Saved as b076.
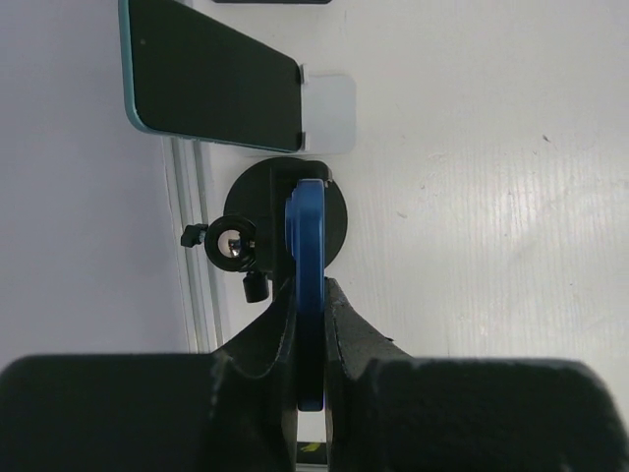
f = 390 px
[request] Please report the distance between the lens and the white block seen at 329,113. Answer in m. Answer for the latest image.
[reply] About 0.338 m.
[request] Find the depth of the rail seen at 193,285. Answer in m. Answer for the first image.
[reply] About 0.389 m.
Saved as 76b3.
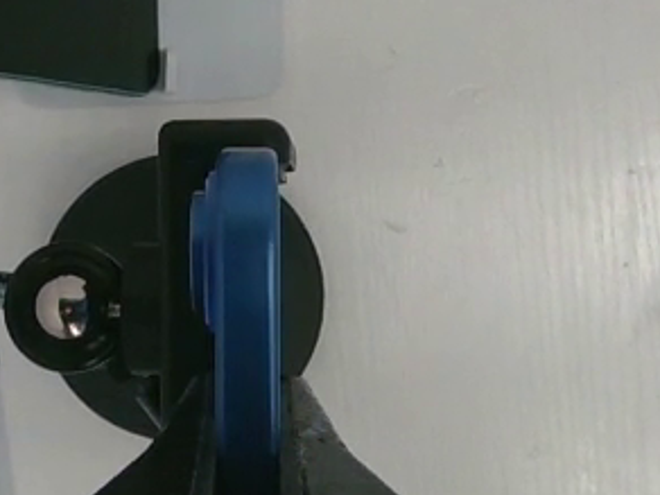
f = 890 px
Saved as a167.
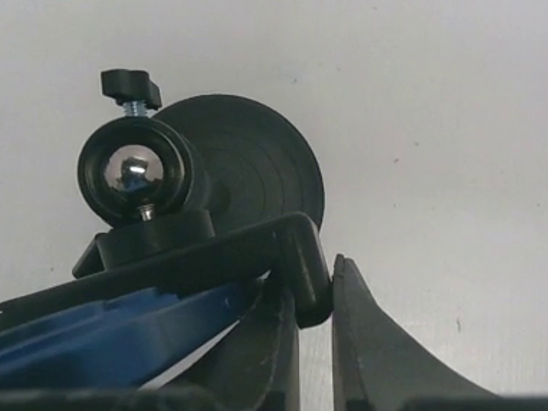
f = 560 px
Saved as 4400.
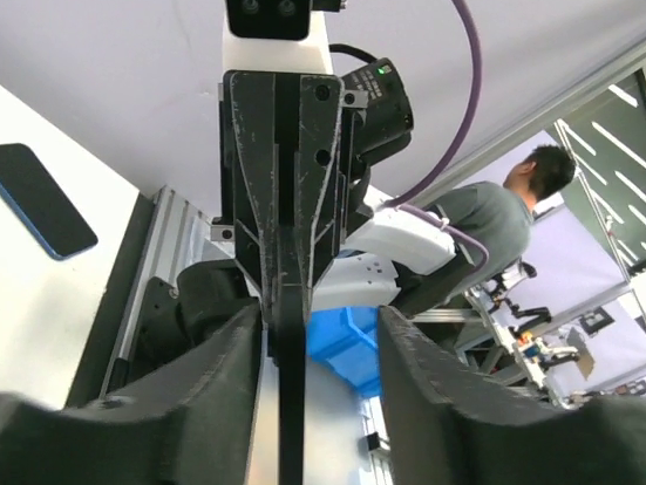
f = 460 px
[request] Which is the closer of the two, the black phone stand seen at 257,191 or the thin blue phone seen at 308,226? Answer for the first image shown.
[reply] The thin blue phone.
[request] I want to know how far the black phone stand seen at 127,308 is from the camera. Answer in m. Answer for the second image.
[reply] About 0.227 m.
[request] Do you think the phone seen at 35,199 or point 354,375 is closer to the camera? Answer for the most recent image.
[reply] The phone seen at 35,199.
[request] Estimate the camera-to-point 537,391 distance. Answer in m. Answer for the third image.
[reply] About 0.297 m.
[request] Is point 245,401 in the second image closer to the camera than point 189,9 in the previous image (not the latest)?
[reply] Yes.
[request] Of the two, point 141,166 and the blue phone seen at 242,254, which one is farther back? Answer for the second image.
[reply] Point 141,166.
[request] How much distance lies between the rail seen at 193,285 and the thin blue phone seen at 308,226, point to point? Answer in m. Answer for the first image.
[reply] About 0.307 m.
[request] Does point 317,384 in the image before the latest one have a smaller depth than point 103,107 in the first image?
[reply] Yes.
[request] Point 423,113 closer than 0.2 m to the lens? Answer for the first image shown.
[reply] No.
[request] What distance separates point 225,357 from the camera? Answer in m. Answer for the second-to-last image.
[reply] About 0.095 m.
